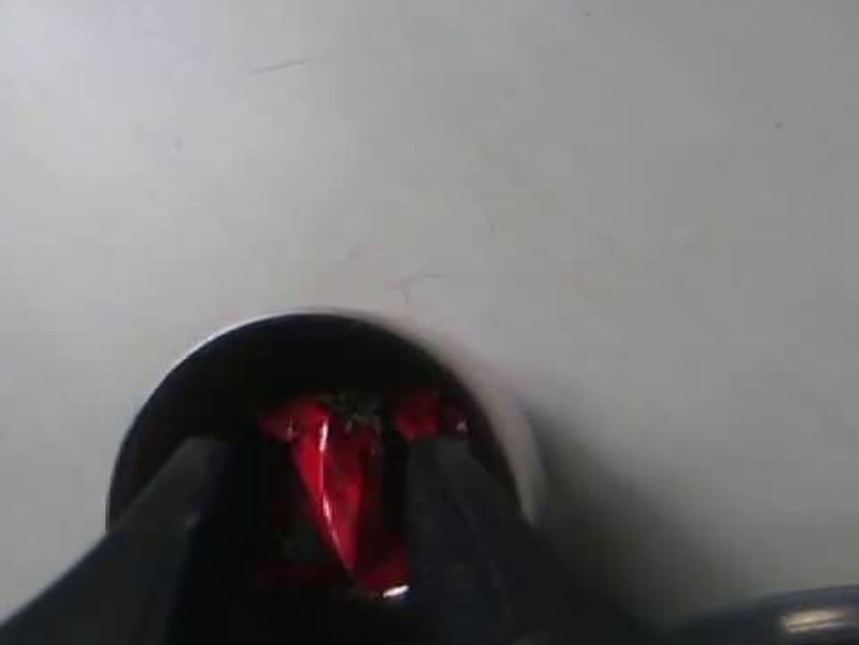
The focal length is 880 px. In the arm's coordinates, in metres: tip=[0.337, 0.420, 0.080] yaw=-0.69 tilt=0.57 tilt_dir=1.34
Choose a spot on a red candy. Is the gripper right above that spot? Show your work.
Red candy: at (345, 483)
Where the gripper would land: (379, 475)
Error right in the image ≈ -0.006 m
Error up in the image ≈ -0.001 m
Image right, in the arm's axes = (cos(yaw), sin(yaw)) = (cos(-0.69), sin(-0.69)) = (0.771, -0.637)
Image up, in the arm's axes = (-sin(yaw), cos(yaw)) = (0.637, 0.771)
Move = error right * image right + error up * image up = -0.006 * (0.771, -0.637) + (-0.001) * (0.637, 0.771) = (-0.005, 0.003) m
New position = tip + move = (0.337, 0.420) + (-0.005, 0.003) = (0.332, 0.423) m
Length of the move = sqrt((-0.005)^2 + 0.003^2) = 0.006 m
Lined up (within 0.02 m)? 0.006 < 0.02, so yes
